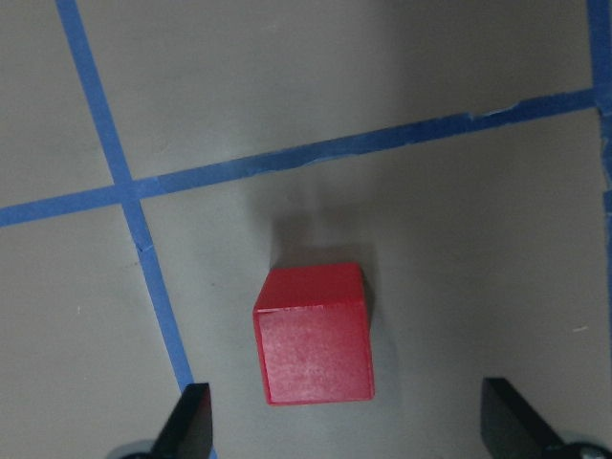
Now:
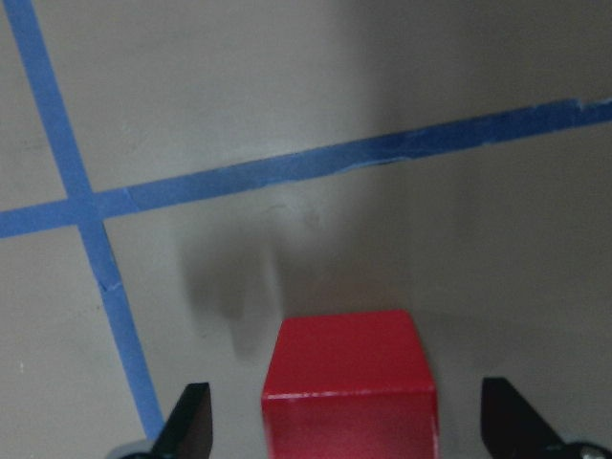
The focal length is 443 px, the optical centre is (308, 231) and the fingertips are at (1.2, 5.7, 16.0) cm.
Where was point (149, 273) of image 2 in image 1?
[173, 238]
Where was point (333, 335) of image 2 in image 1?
[304, 277]
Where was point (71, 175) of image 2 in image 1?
[117, 168]
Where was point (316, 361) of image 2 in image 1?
[290, 291]
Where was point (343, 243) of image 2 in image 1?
[310, 215]
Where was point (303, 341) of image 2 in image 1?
[283, 281]
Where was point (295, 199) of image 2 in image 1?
[275, 184]
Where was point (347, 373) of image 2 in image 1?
[311, 296]
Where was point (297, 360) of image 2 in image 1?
[278, 291]
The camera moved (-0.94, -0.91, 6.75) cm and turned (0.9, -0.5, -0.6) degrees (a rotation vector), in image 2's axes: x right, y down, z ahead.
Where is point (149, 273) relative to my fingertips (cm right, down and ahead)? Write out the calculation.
Same point in image 1: (173, 238)
Lens distortion: small
Without the rotation = (173, 238) rotated by (-0.9, 0.5, 0.6) degrees = (177, 244)
Shift in y = 244 - 273 = -29 px
Pixels from centre = 244 - 231 = 13 px
Depth = (focal length * move down - pixels from centre * move ahead) / shift = (443 * (-0.91) - 13 * 6.75) / (-29) = (-403.13 - 87.75) / (-29) = -490.88 / (-29) = 16.9 cm
Right of the camera = (x - centre x) * depth / focal length = (149 - 308) * 16.9 / 443 = -6.1 cm
Down from the camera = (y - centre y) * depth / focal length = (273 - 231) * 16.9 / 443 = 1.6 cm
From the fingertips = (right, down, depth) - fingertips = (-6.1, 1.6, 16.9) - (1.2, 5.7, 16.0) = (-7.3, -4.1, 0.9) cm
Between the fingers? no
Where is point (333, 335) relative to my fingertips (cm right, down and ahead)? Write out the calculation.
Same point in image 1: (304, 277)
Lens distortion: small
Without the rotation = (304, 277) rotated by (-0.9, 0.5, 0.6) degrees = (307, 284)
Shift in y = 284 - 335 = -51 px
Pixels from centre = 284 - 231 = 53 px
Depth = (focal length * move down - pixels from centre * move ahead) / shift = (443 * (-0.91) - 53 * 6.75) / (-51) = (-403.13 - 357.75) / (-51) = -760.88 / (-51) = 14.9 cm
Right of the camera = (x - centre x) * depth / focal length = (333 - 308) * 14.9 / 443 = 0.8 cm
Down from the camera = (y - centre y) * depth / focal length = (335 - 231) * 14.9 / 443 = 3.5 cm
From the fingertips = (right, down, depth) - fingertips = (0.8, 3.5, 14.9) - (1.2, 5.7, 16.0) = (-0.4, -2.2, -1.1) cm
Between the fingers? no
